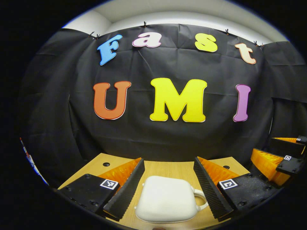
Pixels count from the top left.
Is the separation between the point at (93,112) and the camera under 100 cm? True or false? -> True
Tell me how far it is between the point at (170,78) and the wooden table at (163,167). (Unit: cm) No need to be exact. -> Approximately 63 cm.
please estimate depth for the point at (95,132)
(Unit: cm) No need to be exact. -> Around 66 cm.
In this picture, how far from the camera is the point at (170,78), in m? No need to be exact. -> About 0.55 m from the camera.
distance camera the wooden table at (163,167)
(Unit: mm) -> About 559 mm.
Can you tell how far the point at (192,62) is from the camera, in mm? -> Its depth is about 524 mm.
